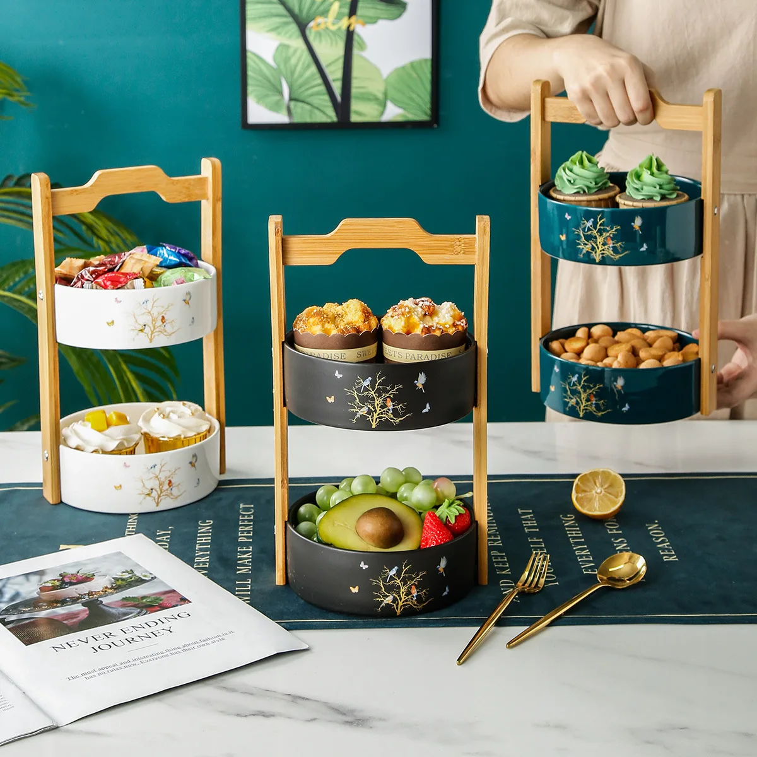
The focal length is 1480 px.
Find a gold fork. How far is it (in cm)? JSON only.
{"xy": [522, 585], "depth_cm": 129.4}
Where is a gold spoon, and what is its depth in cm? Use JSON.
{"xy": [606, 576], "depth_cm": 130.5}
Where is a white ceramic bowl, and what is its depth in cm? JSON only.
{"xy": [135, 315], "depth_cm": 143.3}
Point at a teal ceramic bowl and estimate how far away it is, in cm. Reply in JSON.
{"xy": [622, 229], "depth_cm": 132.3}
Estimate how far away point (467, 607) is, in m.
1.272
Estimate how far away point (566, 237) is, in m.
1.359
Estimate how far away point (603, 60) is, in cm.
140.7
